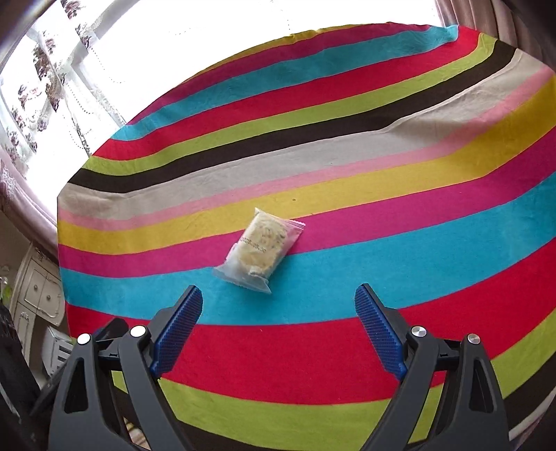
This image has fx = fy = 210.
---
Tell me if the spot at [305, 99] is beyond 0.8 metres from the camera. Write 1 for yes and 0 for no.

0

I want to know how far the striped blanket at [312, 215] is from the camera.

0.216 metres

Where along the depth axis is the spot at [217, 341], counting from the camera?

0.171 metres

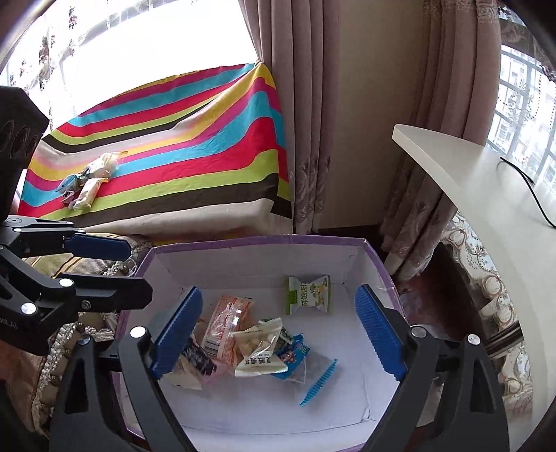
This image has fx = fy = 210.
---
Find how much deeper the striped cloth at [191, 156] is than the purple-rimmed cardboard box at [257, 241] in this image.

0.106 metres

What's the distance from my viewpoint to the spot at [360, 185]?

0.777 metres

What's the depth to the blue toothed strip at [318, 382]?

0.222 metres

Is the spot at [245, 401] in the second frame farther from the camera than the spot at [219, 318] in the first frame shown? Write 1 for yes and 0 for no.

1

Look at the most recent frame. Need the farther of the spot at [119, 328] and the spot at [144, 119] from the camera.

the spot at [144, 119]

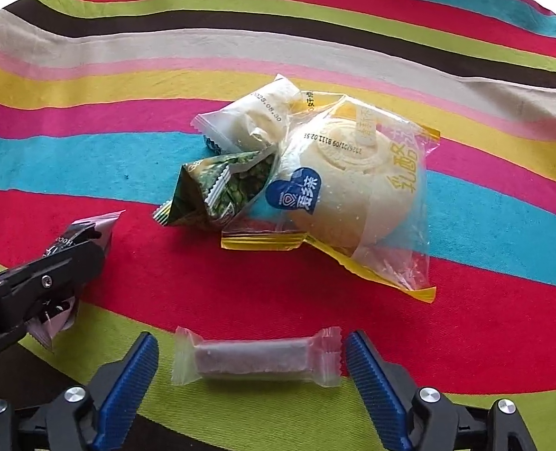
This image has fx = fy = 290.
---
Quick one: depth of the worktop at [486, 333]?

0.113 metres

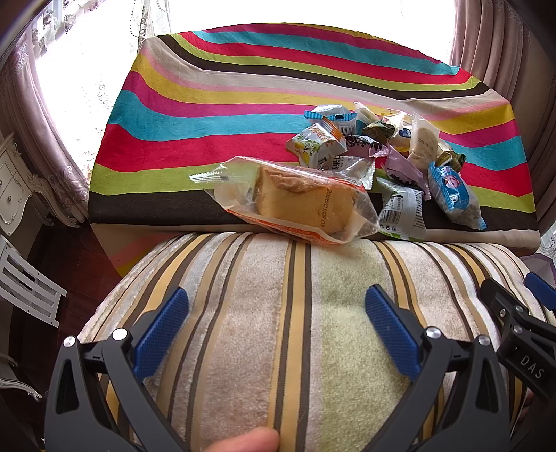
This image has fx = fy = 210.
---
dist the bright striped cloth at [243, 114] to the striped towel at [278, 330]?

0.322 metres

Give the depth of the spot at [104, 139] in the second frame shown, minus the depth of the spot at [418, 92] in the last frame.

0.110 metres

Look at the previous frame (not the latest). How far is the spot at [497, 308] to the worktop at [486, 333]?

0.017 metres

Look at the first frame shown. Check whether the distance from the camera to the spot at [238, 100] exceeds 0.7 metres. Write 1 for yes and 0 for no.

0

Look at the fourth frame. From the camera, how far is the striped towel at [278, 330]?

0.090 metres

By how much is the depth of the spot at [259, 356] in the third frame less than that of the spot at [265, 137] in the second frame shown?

0.213 metres

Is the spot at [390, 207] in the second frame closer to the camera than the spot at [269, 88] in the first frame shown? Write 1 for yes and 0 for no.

0

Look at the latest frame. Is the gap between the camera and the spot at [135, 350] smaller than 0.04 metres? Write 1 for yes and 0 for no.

0

